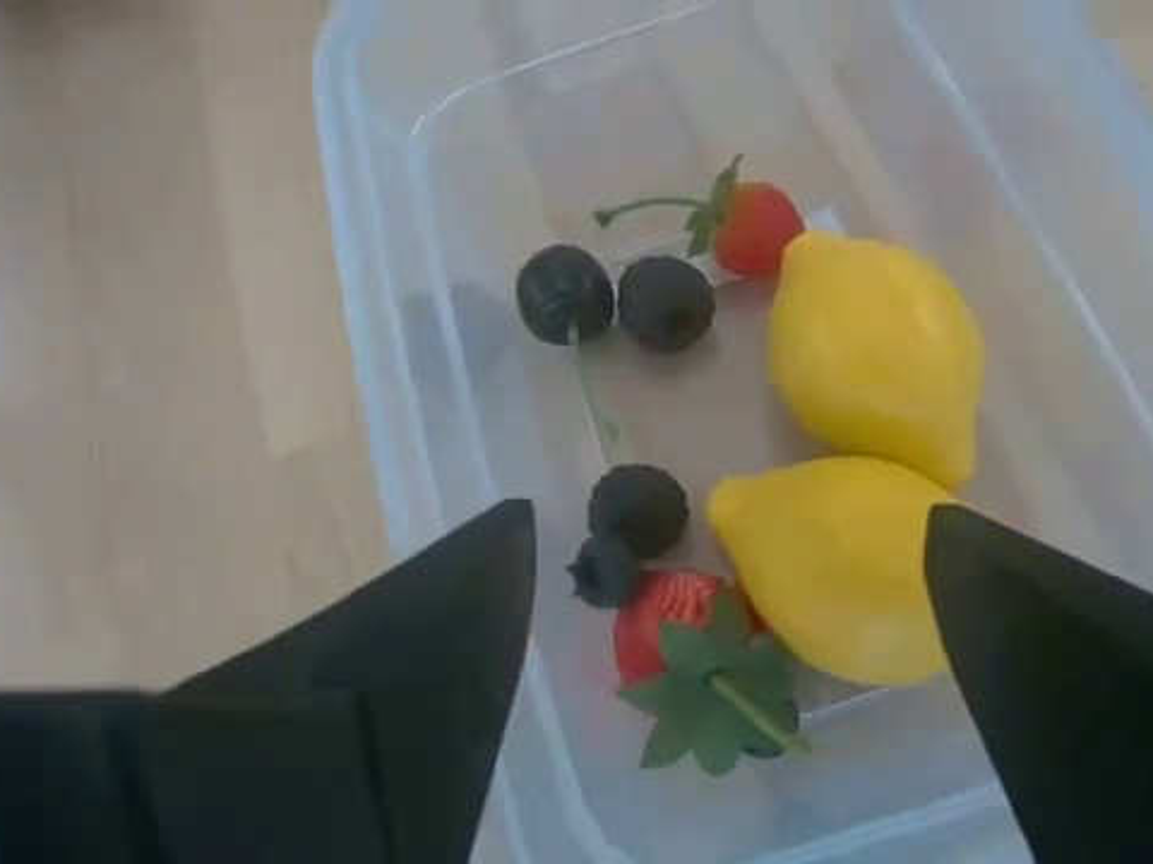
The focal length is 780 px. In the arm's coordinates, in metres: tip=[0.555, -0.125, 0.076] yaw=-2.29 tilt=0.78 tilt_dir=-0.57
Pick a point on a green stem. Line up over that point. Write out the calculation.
Green stem: at (745, 706)
Going straight down, the gripper lands at: (744, 615)
Offset right in the image ≈ 0.000 m
Offset up in the image ≈ -0.016 m
Image right, in the arm's axes = (cos(yaw), sin(yaw)) = (cos(-2.29), sin(-2.29)) = (-0.659, -0.752)
Image up, in the arm's axes = (-sin(yaw), cos(yaw)) = (0.752, -0.659)
Move = offset right * image right + offset up * image up = 0.000 * (-0.659, -0.752) + (-0.016) * (0.752, -0.659) = (-0.012, 0.011) m
Target = tip + move = (0.555, -0.125) + (-0.012, 0.011) = (0.543, -0.114) m
Length of the move = sqrt((-0.012)^2 + 0.011^2) = 0.016 m
Lined up to begin with (within 0.02 m)? 0.016 < 0.02, so yes
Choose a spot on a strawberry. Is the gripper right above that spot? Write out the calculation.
Strawberry: at (745, 224)
Going straight down, the gripper lands at: (744, 615)
Offset right in the image ≈ 0.004 m
Offset up in the image ≈ 0.098 m
Image right, in the arm's axes = (cos(yaw), sin(yaw)) = (cos(-2.29), sin(-2.29)) = (-0.659, -0.752)
Image up, in the arm's axes = (-sin(yaw), cos(yaw)) = (0.752, -0.659)
Move = offset right * image right + offset up * image up = 0.004 * (-0.659, -0.752) + 0.098 * (0.752, -0.659) = (0.071, -0.068) m
Target = tip + move = (0.555, -0.125) + (0.071, -0.068) = (0.626, -0.193) m
Length of the move = sqrt(0.071^2 + (-0.068)^2) = 0.098 m
Lined up (within 0.02 m)? 0.098 >= 0.02, so no
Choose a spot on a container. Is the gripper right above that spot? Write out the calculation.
Container: at (938, 116)
Going straight down, the gripper lands at: (744, 615)
Offset right in the image ≈ 0.061 m
Offset up in the image ≈ 0.146 m
Image right, in the arm's axes = (cos(yaw), sin(yaw)) = (cos(-2.29), sin(-2.29)) = (-0.659, -0.752)
Image up, in the arm's axes = (-sin(yaw), cos(yaw)) = (0.752, -0.659)
Move = offset right * image right + offset up * image up = 0.061 * (-0.659, -0.752) + 0.146 * (0.752, -0.659) = (0.070, -0.142) m
Target = tip + move = (0.555, -0.125) + (0.070, -0.142) = (0.625, -0.267) m
Length of the move = sqrt(0.070^2 + (-0.142)^2) = 0.158 m
Lined up (within 0.02 m)? 0.158 >= 0.02, so no
